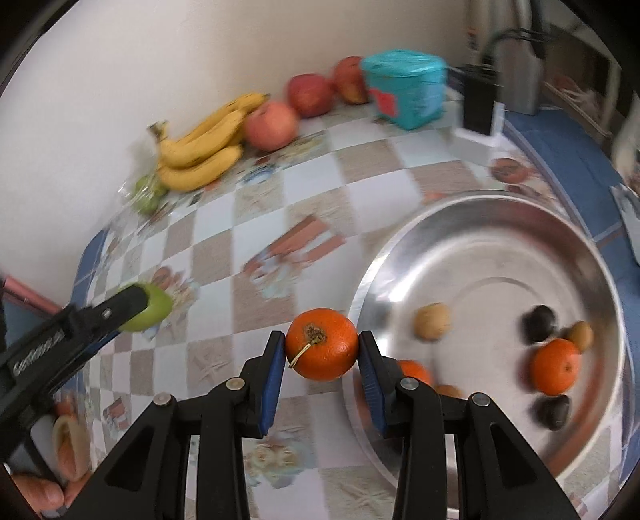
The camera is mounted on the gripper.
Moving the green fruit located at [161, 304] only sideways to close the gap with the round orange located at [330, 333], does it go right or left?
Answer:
right
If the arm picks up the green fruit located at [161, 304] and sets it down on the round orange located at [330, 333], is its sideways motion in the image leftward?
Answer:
no
